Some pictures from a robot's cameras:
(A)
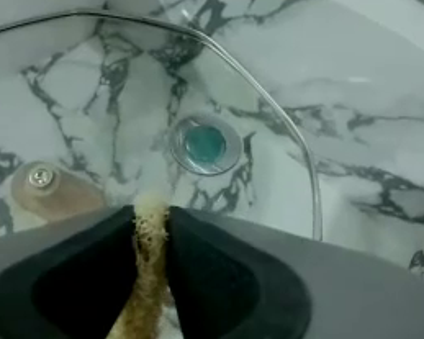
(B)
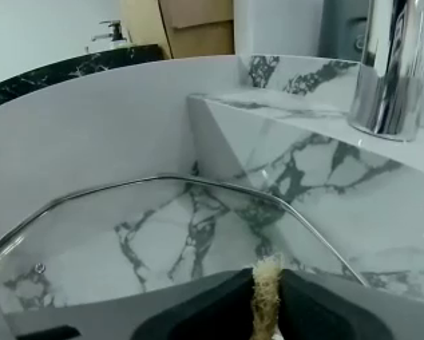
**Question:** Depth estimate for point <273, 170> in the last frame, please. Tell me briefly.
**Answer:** Estimated at 153 mm.

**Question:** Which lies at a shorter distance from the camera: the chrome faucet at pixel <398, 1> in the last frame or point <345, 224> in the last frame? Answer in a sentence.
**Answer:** The chrome faucet at pixel <398, 1> in the last frame sits closer.

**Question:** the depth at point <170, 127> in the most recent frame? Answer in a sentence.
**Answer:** The depth is 241 mm.

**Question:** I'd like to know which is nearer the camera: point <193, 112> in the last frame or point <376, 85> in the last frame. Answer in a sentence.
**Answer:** Point <376, 85> in the last frame is in front.

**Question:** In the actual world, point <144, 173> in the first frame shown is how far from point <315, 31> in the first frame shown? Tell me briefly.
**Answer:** Somewhere around 149 mm.

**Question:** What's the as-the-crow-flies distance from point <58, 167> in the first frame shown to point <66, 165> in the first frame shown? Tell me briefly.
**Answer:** 7 mm

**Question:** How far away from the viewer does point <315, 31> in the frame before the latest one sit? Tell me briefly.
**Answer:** Maybe 126 mm.

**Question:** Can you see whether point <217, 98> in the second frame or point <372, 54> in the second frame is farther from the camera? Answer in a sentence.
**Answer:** Point <217, 98> in the second frame lies farther out.

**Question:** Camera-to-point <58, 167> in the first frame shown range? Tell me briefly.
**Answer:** Roughly 172 mm.

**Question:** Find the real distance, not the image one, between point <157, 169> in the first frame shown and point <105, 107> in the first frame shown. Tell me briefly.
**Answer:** About 78 mm.

